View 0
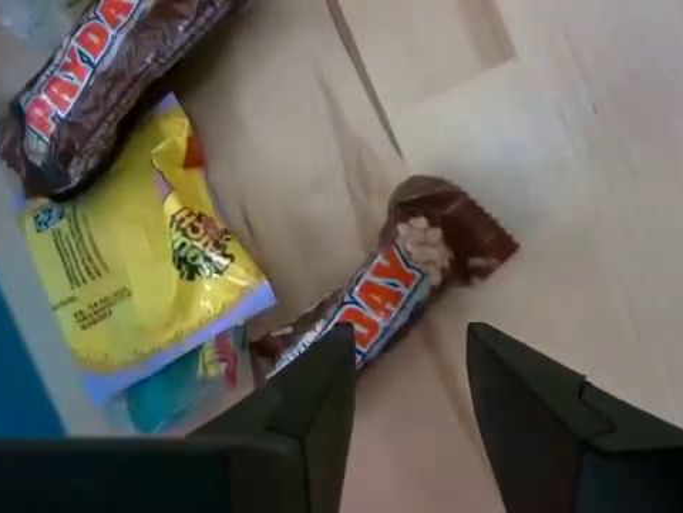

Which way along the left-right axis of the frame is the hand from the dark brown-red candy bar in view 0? Left.
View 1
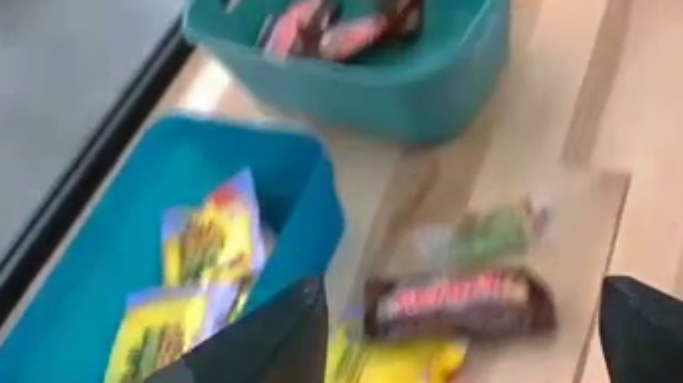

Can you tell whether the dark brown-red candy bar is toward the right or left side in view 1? Right.
